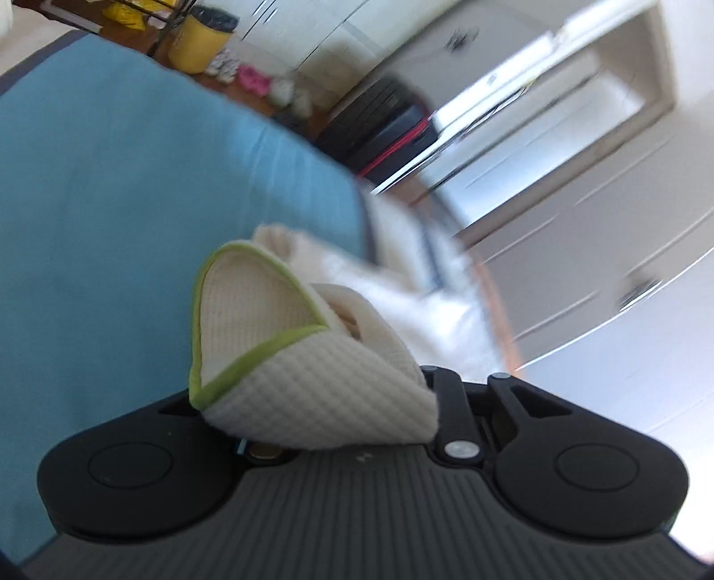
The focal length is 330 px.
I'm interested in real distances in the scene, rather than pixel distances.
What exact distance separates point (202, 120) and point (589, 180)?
81.36 inches

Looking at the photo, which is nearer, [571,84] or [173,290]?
[173,290]

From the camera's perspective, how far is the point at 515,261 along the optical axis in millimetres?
1849

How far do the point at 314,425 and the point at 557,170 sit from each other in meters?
2.277

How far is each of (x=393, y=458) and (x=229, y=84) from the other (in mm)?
1542

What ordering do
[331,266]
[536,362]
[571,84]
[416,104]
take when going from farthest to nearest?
1. [571,84]
2. [536,362]
3. [416,104]
4. [331,266]

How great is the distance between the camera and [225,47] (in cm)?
115.8

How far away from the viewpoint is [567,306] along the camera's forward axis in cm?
156.5

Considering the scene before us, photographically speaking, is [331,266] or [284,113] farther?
[284,113]

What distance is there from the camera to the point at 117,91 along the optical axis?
0.220 metres

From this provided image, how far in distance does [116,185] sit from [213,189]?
9.5cm

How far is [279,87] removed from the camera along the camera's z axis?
1360 mm

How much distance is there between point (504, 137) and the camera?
8.538ft

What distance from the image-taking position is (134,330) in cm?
16.4

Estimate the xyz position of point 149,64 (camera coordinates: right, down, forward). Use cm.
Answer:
(-26.1, -26.4, 27.1)

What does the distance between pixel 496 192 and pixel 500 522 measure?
306.2cm

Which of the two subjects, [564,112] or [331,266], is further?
[564,112]

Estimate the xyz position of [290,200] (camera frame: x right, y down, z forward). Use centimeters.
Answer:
(-8.3, -9.2, 35.2)

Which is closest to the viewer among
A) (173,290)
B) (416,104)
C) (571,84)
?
(173,290)

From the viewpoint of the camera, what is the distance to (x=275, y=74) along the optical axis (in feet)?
4.640

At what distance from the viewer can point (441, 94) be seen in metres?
1.237

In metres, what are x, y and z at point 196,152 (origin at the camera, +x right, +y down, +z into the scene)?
(-0.165, -0.128, 0.276)

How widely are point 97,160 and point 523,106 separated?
116.96 inches
